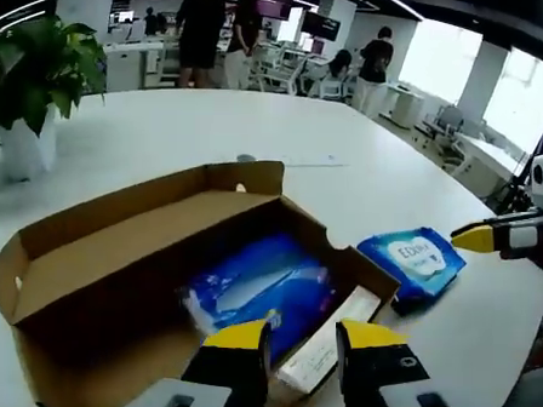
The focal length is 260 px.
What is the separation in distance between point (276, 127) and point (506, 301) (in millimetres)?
687

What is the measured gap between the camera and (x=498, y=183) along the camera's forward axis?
1.810 m

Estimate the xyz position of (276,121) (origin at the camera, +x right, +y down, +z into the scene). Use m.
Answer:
(0.012, -0.242, 0.732)

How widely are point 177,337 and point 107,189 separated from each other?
27.6 cm

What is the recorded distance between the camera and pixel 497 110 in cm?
303.0

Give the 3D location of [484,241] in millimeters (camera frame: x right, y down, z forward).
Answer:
(224, 40, 200)

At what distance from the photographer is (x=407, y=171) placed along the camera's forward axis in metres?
0.648

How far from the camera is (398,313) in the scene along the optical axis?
0.271m

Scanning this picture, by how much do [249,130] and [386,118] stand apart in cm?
450.3

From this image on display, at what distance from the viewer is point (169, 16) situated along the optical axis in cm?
422.0

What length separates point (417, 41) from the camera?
4.146 m

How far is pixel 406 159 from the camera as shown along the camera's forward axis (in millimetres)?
729

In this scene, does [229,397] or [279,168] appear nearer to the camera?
[229,397]

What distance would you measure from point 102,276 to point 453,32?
6.092m

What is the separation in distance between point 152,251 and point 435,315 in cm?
34.5

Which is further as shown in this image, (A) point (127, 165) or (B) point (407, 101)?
(B) point (407, 101)

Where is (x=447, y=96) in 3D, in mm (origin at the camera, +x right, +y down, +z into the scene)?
(3390, -2186, 3847)

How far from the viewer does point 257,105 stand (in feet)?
2.706

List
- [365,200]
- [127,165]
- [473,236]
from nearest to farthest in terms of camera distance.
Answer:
[473,236] → [127,165] → [365,200]

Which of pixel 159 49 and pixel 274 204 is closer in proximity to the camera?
pixel 274 204

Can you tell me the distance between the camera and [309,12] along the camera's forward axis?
2974mm

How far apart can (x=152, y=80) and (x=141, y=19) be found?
265.6 centimetres

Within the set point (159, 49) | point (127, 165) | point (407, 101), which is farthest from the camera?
point (407, 101)
